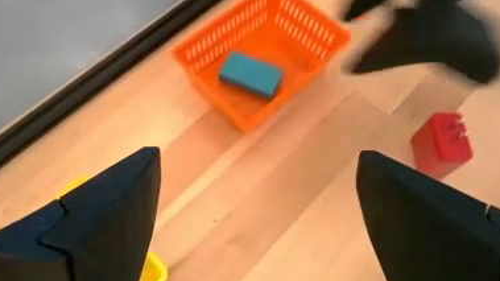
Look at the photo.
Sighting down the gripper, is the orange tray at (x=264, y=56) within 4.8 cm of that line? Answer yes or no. No
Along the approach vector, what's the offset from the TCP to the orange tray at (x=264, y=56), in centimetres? 38.1 cm
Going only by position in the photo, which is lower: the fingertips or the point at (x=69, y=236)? The point at (x=69, y=236)
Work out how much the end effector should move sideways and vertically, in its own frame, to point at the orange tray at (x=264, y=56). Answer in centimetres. 4.2 cm right; 7.3 cm down
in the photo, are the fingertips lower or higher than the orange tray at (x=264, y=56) Lower
